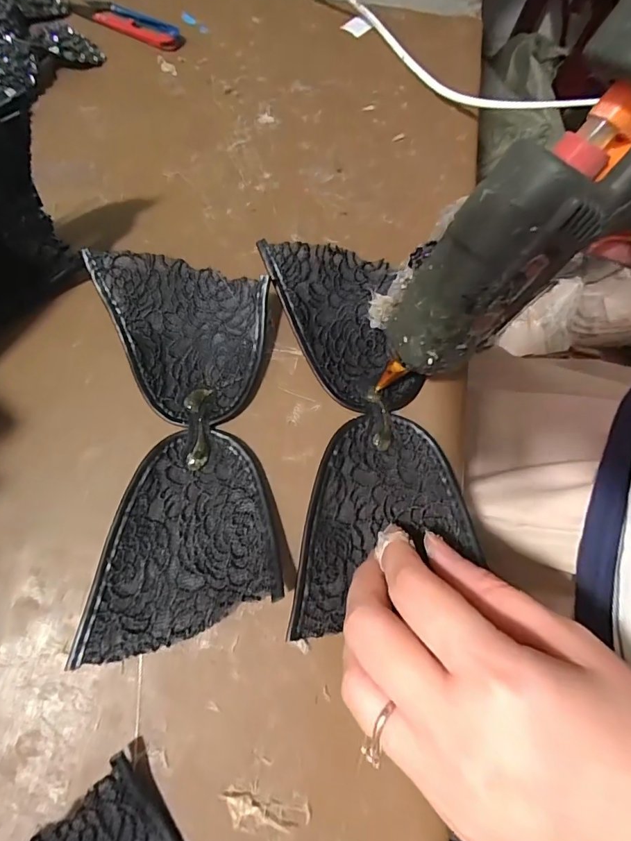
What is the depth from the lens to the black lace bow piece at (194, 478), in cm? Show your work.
Edges: (158, 254), (145, 655)
Actual span across the view: about 20.7 cm
Span in the image = sqrt((158 - 145)^2 + (655 - 254)^2) = 401 px
Focal length: about 450 px
Distance from the camera = focal length * actual span / span in the image = 450 * 20.7 / 401 = 23.2 cm
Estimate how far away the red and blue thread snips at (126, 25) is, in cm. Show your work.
Edges: (70, 0), (183, 43)
Actual span across the view: about 10.2 cm
Span in the image = sqrt((183 - 70)^2 + (43 - 0)^2) = 121 px
Distance from the camera = focal length * actual span / span in the image = 450 * 10.2 / 121 = 37.9 cm
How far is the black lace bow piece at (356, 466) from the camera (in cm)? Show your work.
Edges: (294, 241), (326, 636)
Actual span across the view: about 21.1 cm
Span in the image = sqrt((326 - 294)^2 + (636 - 241)^2) = 396 px
Distance from the camera = focal length * actual span / span in the image = 450 * 21.1 / 396 = 24.0 cm
